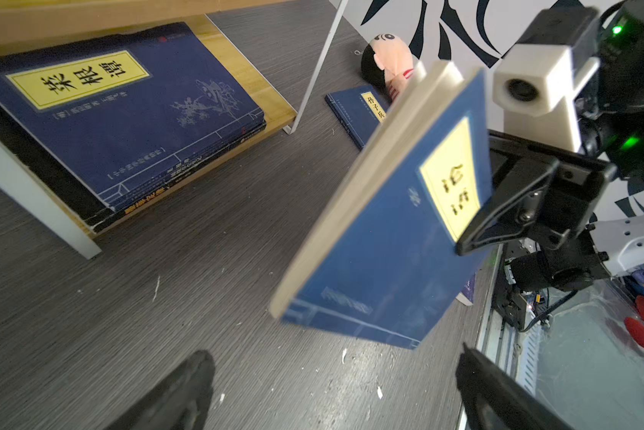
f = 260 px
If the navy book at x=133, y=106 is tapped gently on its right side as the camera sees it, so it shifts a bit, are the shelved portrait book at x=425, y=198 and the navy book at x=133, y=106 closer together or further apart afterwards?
further apart

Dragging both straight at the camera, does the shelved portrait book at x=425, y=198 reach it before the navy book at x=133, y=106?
yes

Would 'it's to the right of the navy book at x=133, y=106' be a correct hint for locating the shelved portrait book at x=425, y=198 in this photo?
yes

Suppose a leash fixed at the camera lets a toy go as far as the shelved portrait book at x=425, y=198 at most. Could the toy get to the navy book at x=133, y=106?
no

